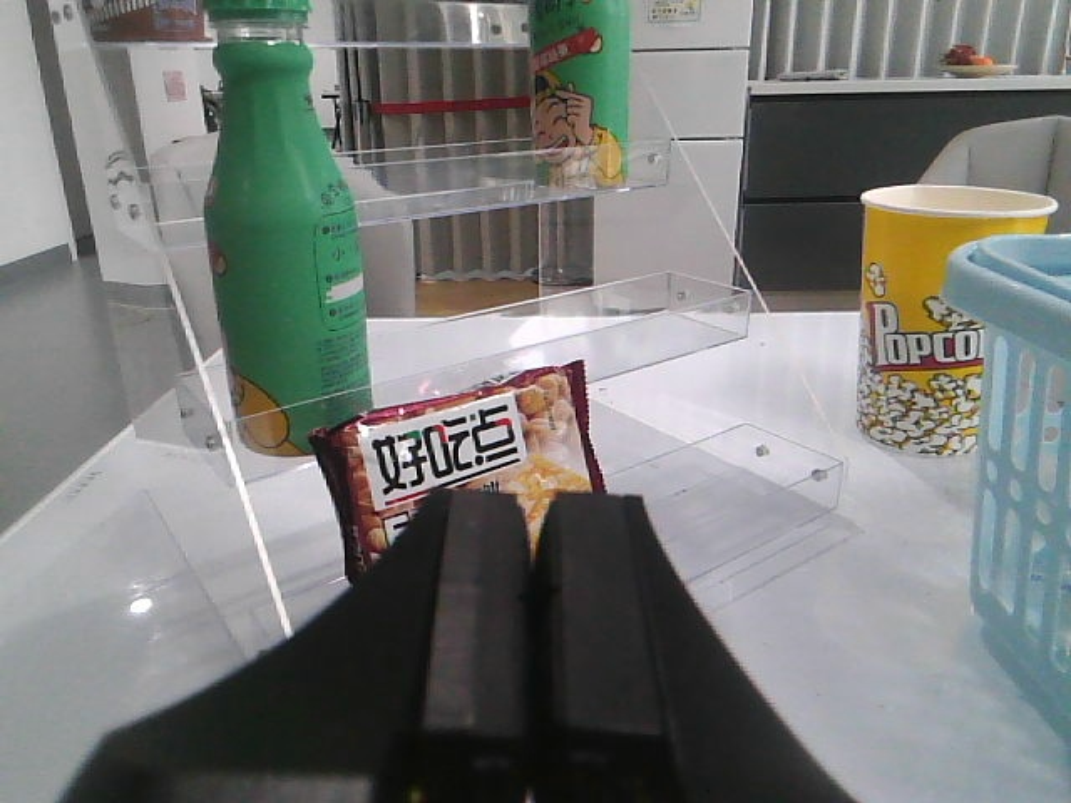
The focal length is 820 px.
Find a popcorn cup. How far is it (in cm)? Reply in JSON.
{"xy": [921, 347], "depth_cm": 55.9}
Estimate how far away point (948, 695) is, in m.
0.37
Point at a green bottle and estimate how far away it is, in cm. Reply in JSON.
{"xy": [280, 218], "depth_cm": 34.7}
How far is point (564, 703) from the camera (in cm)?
7.2
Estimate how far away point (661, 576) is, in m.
0.09
